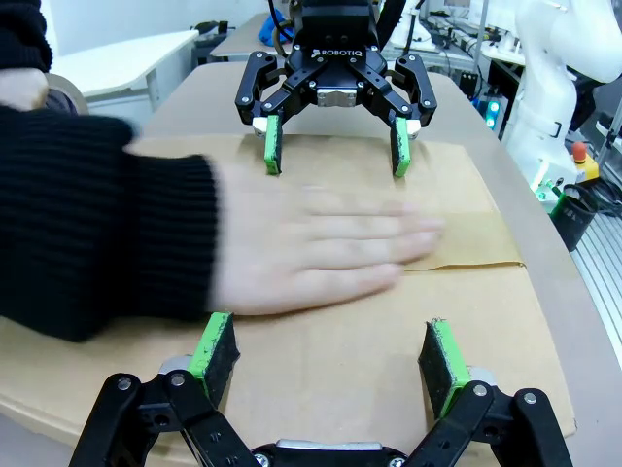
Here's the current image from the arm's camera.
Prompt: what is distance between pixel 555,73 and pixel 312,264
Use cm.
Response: 62.1

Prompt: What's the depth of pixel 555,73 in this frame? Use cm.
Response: 47.8

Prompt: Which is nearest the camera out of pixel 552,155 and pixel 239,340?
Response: pixel 239,340

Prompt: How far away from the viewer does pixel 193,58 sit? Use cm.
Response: 227.6

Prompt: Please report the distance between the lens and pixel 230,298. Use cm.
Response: 14.8

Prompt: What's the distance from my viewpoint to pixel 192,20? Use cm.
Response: 242.9

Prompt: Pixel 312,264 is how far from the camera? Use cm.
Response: 16.7

